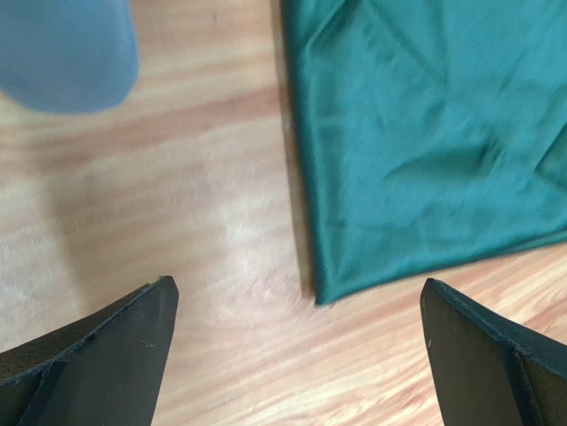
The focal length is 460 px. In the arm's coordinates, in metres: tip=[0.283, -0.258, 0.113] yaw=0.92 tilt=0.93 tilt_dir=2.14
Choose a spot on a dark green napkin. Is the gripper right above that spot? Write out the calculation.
Dark green napkin: at (490, 141)
Spot straight below the gripper: (218, 262)
Error right in the image: about 0.189 m
Error up in the image: about 0.079 m
Image right, in the arm's axes = (cos(yaw), sin(yaw)) = (cos(0.92), sin(0.92)) = (0.606, 0.796)
Image up, in the arm's axes = (-sin(yaw), cos(yaw)) = (-0.796, 0.606)
Move = error right * image right + error up * image up = 0.189 * (0.606, 0.796) + 0.079 * (-0.796, 0.606) = (0.052, 0.198) m
Target = tip + move = (0.283, -0.258) + (0.052, 0.198) = (0.335, -0.060) m
Distance to move = sqrt(0.052^2 + 0.198^2) = 0.205 m
Lined up (within 0.02 m)? 0.205 >= 0.02, so no
